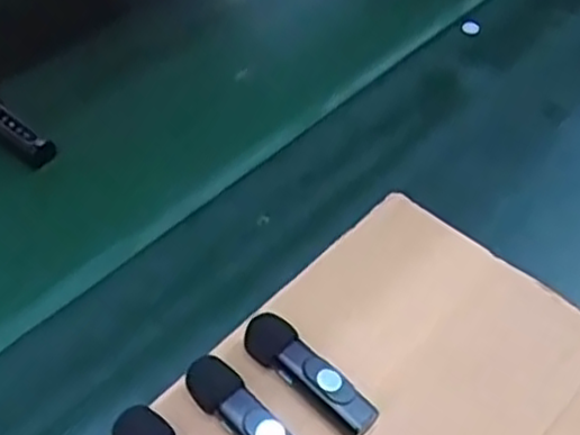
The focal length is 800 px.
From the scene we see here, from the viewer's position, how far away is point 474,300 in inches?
14.18

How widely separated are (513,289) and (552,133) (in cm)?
12.7

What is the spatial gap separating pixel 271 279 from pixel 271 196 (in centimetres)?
5.2

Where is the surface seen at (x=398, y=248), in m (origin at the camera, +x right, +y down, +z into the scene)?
(0.051, 0.015, 0.376)

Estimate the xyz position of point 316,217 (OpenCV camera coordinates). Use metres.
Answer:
(0.013, 0.000, 0.395)

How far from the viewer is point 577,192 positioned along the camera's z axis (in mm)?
423

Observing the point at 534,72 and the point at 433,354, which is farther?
the point at 534,72

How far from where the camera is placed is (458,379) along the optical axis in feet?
1.094

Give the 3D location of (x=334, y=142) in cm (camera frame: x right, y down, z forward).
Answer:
(2.4, -4.1, 44.0)

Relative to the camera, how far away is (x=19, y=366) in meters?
0.318

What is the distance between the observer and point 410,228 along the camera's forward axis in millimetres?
386

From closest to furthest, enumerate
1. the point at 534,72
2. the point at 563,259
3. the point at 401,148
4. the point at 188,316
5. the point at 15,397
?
the point at 15,397
the point at 188,316
the point at 563,259
the point at 401,148
the point at 534,72

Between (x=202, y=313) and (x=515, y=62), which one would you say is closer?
(x=202, y=313)

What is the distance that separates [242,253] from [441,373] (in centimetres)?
10.6

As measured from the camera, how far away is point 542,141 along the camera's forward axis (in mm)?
451

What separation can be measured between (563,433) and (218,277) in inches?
6.32

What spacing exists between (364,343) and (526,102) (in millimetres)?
204

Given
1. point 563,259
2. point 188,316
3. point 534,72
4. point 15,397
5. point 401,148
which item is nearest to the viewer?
point 15,397

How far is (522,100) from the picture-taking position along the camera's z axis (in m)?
0.465

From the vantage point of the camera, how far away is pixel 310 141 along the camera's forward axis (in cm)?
44.3

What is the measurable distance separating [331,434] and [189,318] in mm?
81

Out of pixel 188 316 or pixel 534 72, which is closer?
pixel 188 316

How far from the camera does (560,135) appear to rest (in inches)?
17.90
